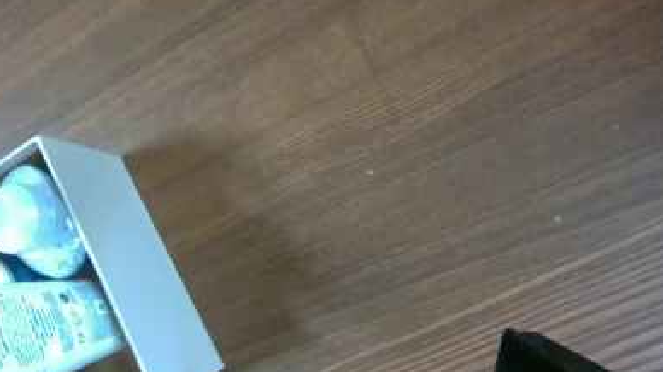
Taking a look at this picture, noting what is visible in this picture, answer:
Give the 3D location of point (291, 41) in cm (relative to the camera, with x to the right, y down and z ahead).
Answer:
(-3.1, -11.0, 41.7)

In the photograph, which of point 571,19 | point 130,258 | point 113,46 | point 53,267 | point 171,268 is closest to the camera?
point 53,267

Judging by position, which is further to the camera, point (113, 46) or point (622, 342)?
point (113, 46)

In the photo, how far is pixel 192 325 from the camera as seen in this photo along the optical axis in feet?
1.284

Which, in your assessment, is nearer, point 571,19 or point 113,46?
point 571,19

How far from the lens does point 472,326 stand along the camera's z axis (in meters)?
0.379

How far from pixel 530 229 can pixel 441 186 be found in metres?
0.060

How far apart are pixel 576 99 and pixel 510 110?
0.131 ft

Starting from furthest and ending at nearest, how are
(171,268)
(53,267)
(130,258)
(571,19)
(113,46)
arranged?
1. (113,46)
2. (171,268)
3. (571,19)
4. (130,258)
5. (53,267)

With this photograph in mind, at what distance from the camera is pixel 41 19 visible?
46.0 centimetres

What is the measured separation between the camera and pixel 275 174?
1.345 feet

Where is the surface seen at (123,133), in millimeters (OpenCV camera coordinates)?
(-170, -42, 434)

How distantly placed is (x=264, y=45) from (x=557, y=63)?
0.204 m

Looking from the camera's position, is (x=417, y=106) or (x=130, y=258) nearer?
(x=130, y=258)

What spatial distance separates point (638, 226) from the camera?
369 mm

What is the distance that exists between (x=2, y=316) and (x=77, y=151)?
0.138 m

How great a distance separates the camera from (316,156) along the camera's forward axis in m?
0.406

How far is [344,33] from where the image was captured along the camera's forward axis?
0.411 meters

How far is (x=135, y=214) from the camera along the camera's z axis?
0.403 meters

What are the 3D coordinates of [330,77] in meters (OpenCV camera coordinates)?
(-0.002, -0.080, 0.409)

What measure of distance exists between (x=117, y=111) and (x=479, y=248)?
29.5 cm

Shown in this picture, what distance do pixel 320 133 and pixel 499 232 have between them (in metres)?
0.136

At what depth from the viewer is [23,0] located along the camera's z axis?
46.7 cm
